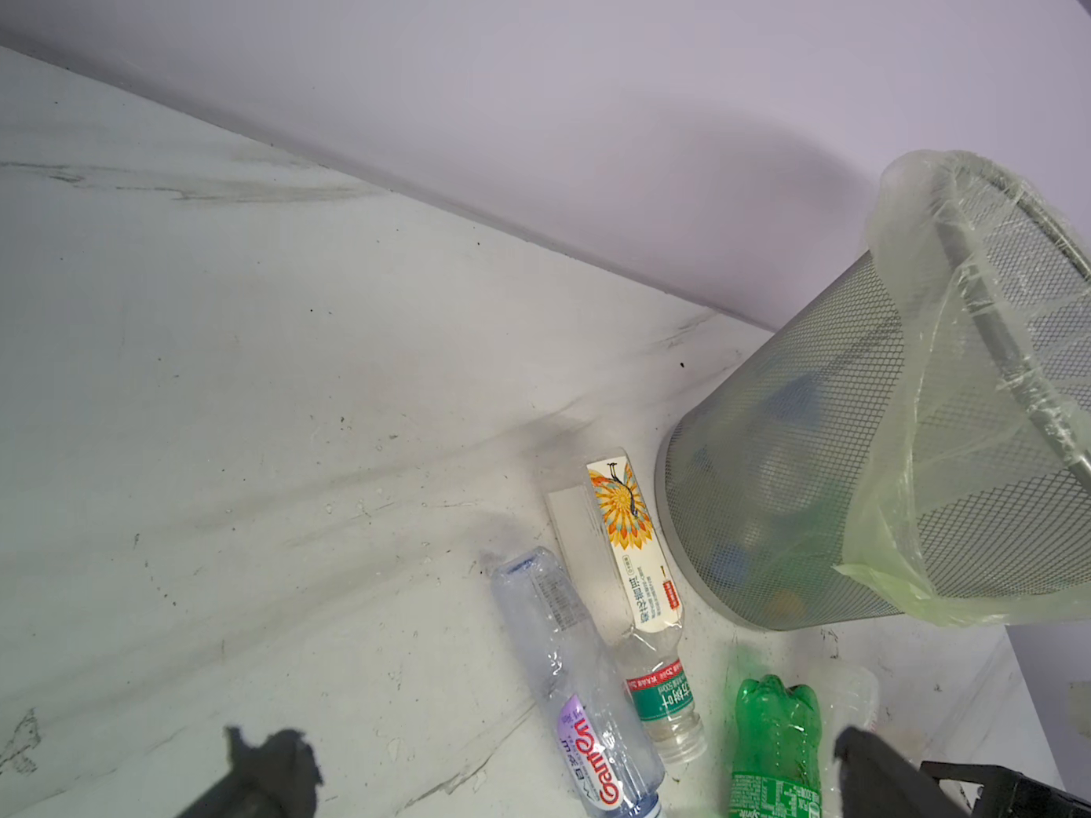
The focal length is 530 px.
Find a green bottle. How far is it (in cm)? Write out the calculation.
Location: (775, 774)
Edges: (730, 807), (819, 806)
Size in pixels = √((819 - 730)² + (807 - 806)²) = 89 px
Physical size ≈ 5.9 cm
Depth = focal length · physical size / size in pixels = 530 · 5.9 / 89 = 35.1 cm
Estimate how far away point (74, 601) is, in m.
0.27
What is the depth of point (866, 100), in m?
0.46
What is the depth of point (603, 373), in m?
0.51
